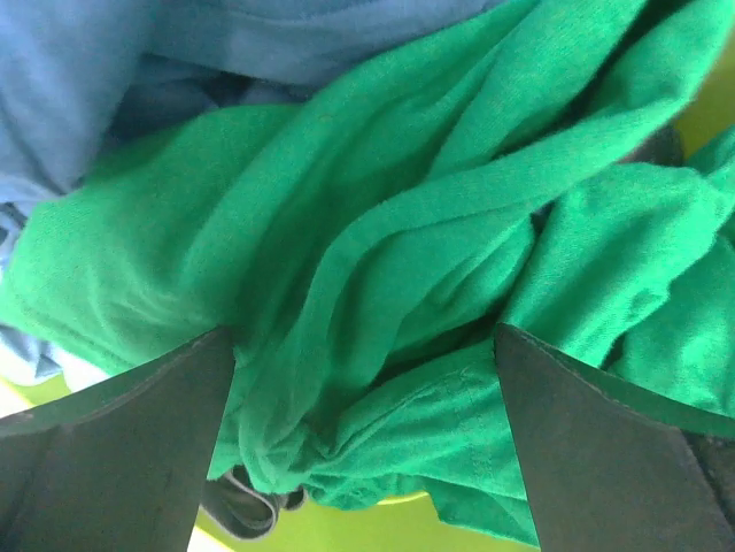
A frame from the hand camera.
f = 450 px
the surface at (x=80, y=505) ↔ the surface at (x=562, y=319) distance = 13.3 centimetres
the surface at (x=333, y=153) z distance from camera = 10.8 centimetres
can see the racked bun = False
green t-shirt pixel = (x=379, y=253)
